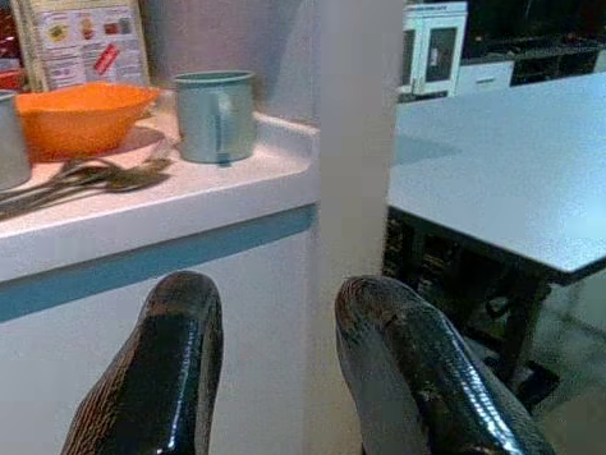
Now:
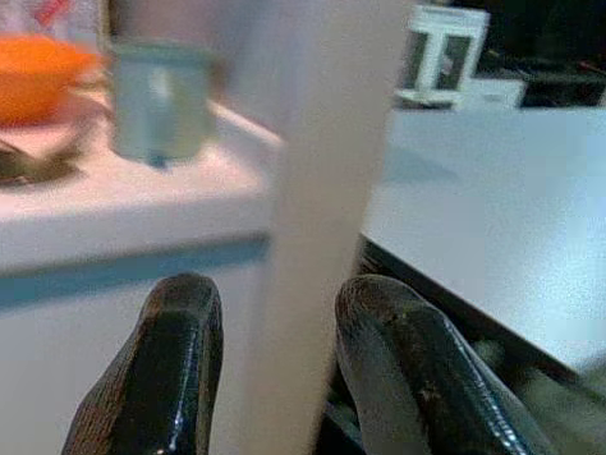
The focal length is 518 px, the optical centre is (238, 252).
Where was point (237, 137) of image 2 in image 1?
[280, 135]
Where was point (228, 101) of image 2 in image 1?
[270, 109]
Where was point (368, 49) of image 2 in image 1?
[374, 53]
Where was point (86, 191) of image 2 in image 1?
[173, 189]
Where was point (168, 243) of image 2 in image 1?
[242, 220]
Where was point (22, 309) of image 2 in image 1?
[141, 284]
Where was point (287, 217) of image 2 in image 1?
[328, 192]
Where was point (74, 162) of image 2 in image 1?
[160, 171]
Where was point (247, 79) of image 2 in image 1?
[283, 90]
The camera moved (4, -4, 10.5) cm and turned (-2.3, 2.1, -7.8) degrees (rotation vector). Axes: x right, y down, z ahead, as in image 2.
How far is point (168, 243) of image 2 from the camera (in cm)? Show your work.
Match in image 1: (242, 220)
Lens distortion: small
Without the rotation = (242, 220) rotated by (2.3, -2.1, 7.8) degrees = (229, 199)
Shift in x = 229 - 168 = 61 px
Pixels from centre = 229 - 238 = -9 px
Depth = (focal length * move right - pixels from centre * move ahead) / shift = (518 * 4 - (-9) * 10.5) / 61 = (2072 - (-94.5)) / 61 = 2166.5 / 61 = 35.5 cm
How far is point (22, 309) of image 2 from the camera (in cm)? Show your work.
Match in image 1: (141, 284)
Lens distortion: small
Without the rotation = (141, 284) rotated by (2.3, -2.1, 7.8) degrees = (119, 249)
Shift in x = 119 - 22 = 97 px
Pixels from centre = 119 - 238 = -119 px
Depth = (focal length * move right - pixels from centre * move ahead) / shift = (518 * 4 - (-119) * 10.5) / 97 = (2072 - (-1249.5)) / 97 = 3321.5 / 97 = 34.2 cm
